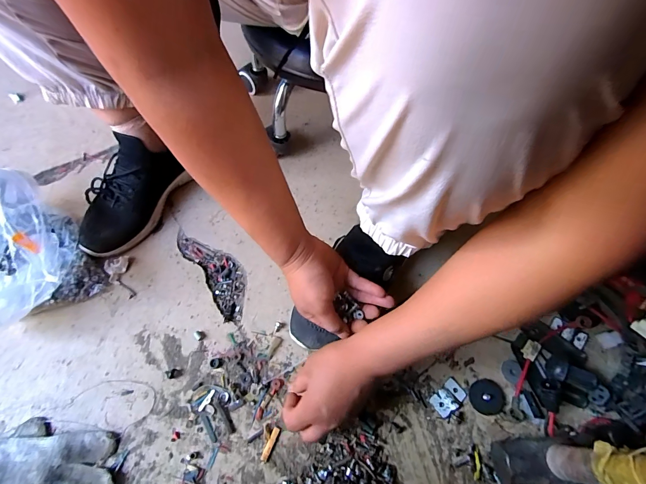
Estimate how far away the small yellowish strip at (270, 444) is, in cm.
38.5
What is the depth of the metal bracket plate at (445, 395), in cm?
41.2
